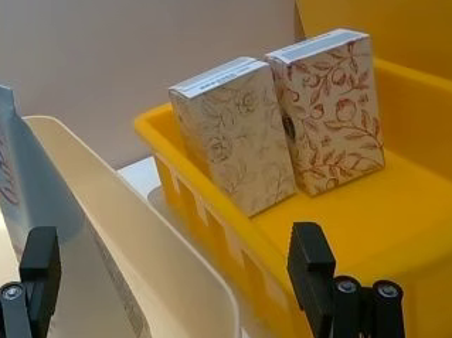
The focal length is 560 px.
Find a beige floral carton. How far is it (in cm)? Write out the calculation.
Position in the image: (224, 108)
Edge pixels: (214, 68), (262, 210)
Apparent size = √((262 - 214)² + (210 - 68)²) = 150 px
Actual size ≈ 10.3 cm
Distance = focal length · actual size / apparent size = 560 · 10.3 / 150 = 38.5 cm
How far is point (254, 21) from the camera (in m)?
0.52
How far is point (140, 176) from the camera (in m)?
0.50
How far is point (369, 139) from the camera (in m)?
0.38
